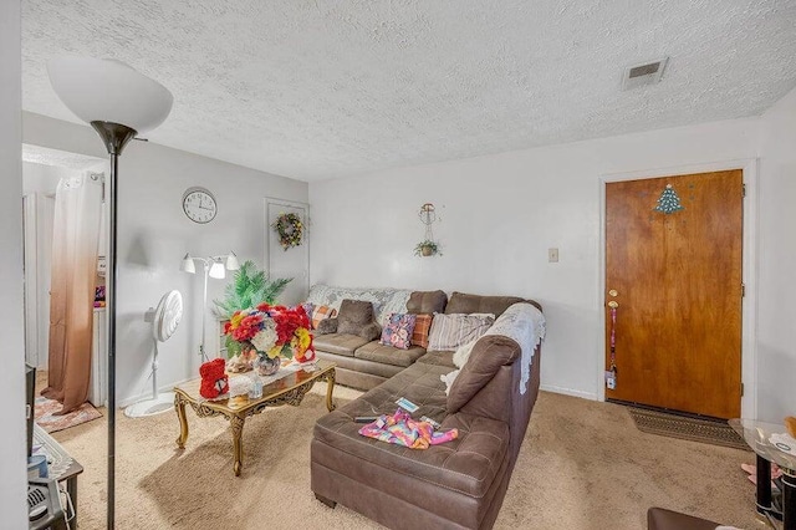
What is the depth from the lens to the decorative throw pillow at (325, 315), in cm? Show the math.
Opposite edges: (311, 316), (336, 316)
Physical size across the view ≈ 30.2 cm
Apparent size = 336 - 311 = 25 px
Focal length ≈ 330 px
Distance = focal length * physical size / apparent size = 330 * 30.2 / 25 = 398.6 cm
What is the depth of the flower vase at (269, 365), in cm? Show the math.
Opposite edges: (253, 365), (280, 365)
Physical size across the view ≈ 19.9 cm
Apparent size = 280 - 253 = 27 px
Distance = focal length * physical size / apparent size = 330 * 19.9 / 27 = 243.2 cm
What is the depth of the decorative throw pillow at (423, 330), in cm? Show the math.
Opposite edges: (425, 313), (418, 347)
Physical size across the view ≈ 35.0 cm
Apparent size = sqrt((425 - 418)^2 + (347 - 313)^2) = 35 px
Distance = focal length * physical size / apparent size = 330 * 35.0 / 35 = 330.0 cm
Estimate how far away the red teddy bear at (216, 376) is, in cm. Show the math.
Opposite edges: (214, 358), (214, 400)
Physical size across the view ≈ 26.9 cm
Apparent size = 400 - 358 = 42 px
Distance = focal length * physical size / apparent size = 330 * 26.9 / 42 = 211.4 cm
